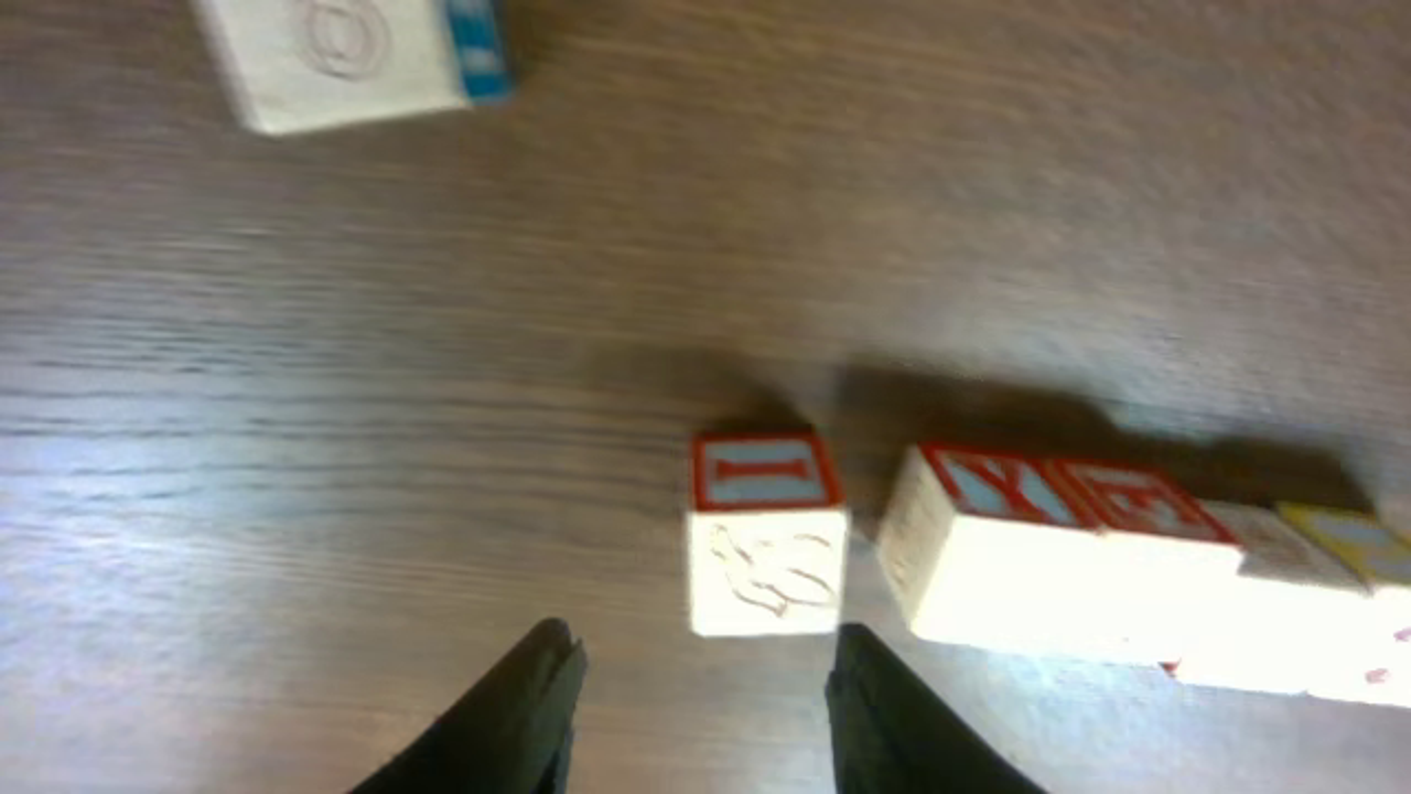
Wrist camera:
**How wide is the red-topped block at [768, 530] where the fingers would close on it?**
30 mm

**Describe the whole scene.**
Several pale toy blocks with coloured faces sit on a brown wood-grain surface, seen from above. One stands alone near the middle, a row of them runs off to the right, and another is cut off at the top left. Two dark gripper fingers reach in from the bottom edge.

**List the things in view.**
Pale toy blocks with red, yellow and blue faces, a brown wood-grain surface and two dark gripper fingers are in view.

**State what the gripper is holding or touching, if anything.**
The gripper doesn't appear to be holding anything; its two dark fingers are open near a small block.

